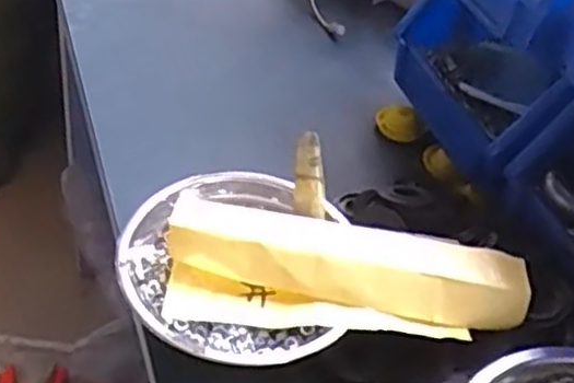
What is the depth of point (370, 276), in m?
0.48
